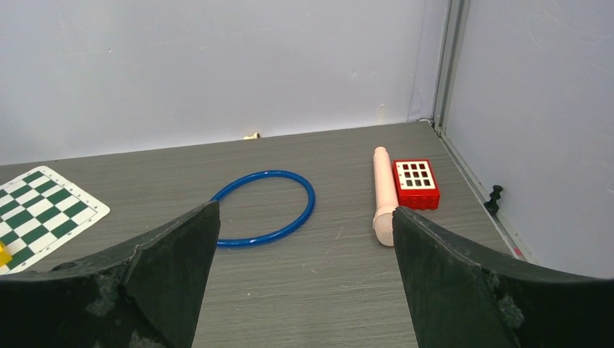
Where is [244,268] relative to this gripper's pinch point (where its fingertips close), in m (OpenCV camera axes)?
(-0.093, 0.122, 0.317)

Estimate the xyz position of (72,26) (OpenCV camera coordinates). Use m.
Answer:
(-0.473, -0.297, 0.620)

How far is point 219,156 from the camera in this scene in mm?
710

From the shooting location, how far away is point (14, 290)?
47mm

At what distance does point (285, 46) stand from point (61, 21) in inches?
17.56

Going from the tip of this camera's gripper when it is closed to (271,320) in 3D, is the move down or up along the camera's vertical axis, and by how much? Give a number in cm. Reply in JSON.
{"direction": "down", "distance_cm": 17.0}

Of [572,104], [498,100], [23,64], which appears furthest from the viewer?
[23,64]

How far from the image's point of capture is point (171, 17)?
61.5 cm

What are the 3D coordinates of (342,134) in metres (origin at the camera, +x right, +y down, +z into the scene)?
(0.077, -0.094, 0.729)

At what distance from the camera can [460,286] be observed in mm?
81

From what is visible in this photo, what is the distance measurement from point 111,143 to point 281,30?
512mm

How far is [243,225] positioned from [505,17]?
537 mm

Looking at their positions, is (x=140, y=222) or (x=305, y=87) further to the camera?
(x=305, y=87)

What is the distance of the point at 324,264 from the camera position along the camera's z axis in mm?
457

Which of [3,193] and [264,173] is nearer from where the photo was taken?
[264,173]

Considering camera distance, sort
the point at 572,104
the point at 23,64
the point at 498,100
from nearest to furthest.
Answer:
the point at 572,104, the point at 498,100, the point at 23,64

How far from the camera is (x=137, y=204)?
610 mm

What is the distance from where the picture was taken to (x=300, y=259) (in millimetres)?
469

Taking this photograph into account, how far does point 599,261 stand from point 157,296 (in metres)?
0.471

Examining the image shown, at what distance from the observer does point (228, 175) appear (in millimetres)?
651

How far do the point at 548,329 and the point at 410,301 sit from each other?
6.8 cm

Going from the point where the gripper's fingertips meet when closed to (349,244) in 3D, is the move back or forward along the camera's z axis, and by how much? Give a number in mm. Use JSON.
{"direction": "forward", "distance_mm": 331}

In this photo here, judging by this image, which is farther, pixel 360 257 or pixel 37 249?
pixel 37 249

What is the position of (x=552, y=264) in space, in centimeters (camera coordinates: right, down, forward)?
(33.8, 12.4, 42.9)

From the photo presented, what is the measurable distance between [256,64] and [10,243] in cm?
57.0

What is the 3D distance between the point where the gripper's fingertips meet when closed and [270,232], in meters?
0.380

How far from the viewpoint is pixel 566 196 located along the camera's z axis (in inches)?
15.65
